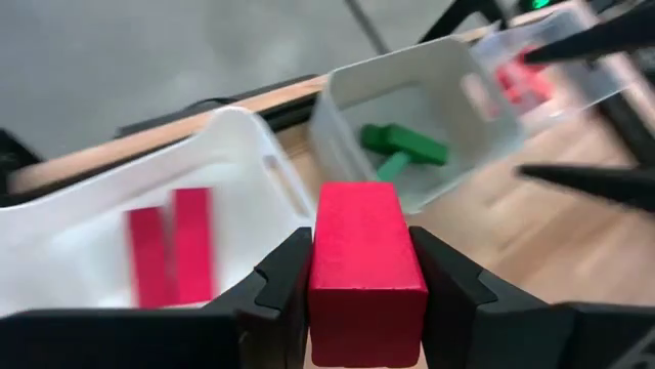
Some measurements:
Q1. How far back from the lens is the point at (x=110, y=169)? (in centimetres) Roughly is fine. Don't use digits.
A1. twenty-seven centimetres

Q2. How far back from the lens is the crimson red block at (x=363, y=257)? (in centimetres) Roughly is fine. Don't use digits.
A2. nine centimetres

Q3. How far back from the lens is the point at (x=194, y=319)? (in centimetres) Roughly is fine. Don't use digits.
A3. three centimetres

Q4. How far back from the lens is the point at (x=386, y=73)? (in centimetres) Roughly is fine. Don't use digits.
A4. thirty-four centimetres

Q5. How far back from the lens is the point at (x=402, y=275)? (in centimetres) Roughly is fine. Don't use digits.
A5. eight centimetres

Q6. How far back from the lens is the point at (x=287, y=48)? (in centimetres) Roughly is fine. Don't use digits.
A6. one hundred fifty-three centimetres

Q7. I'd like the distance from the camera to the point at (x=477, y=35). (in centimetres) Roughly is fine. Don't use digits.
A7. forty-seven centimetres

